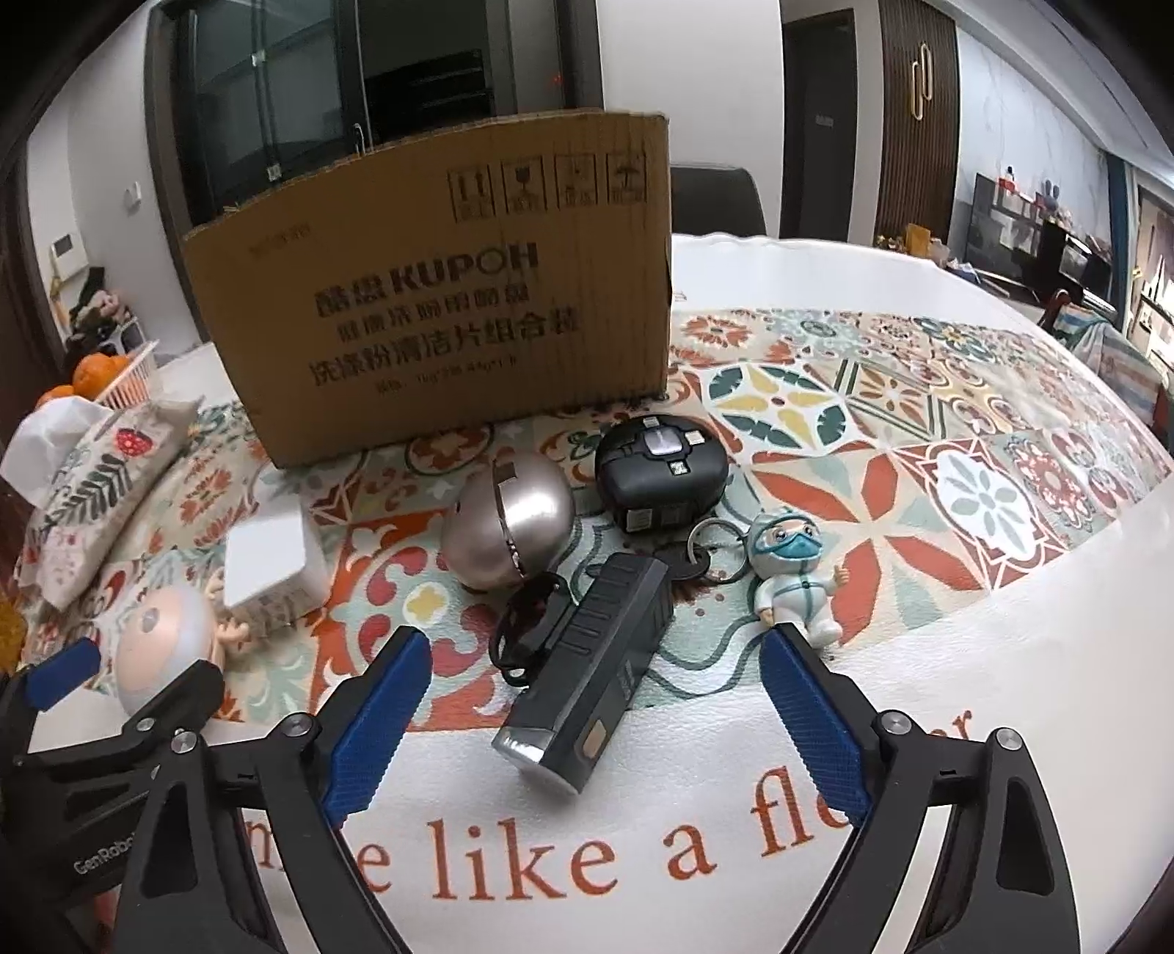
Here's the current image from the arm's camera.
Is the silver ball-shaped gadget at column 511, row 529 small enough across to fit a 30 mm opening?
no
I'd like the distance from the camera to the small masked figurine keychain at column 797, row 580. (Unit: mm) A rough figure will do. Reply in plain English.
132 mm, roughly.
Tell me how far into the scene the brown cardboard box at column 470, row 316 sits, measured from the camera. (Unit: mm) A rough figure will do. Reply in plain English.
Roughly 183 mm.
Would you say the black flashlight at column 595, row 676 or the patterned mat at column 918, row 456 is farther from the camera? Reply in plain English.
The patterned mat, I'd say.
